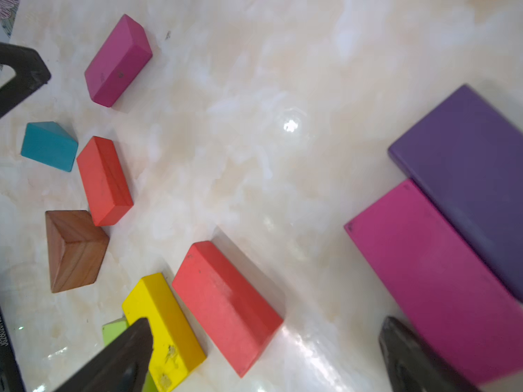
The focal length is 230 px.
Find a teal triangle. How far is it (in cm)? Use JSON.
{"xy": [48, 145], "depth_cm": 21.3}
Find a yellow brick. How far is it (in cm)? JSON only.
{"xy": [165, 326], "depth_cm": 13.7}
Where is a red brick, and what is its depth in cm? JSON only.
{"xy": [227, 304], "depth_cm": 11.6}
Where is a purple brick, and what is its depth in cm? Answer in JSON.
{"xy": [504, 191], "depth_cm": 7.1}
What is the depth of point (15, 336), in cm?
27.4
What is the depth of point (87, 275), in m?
0.189
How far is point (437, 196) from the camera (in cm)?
7.9
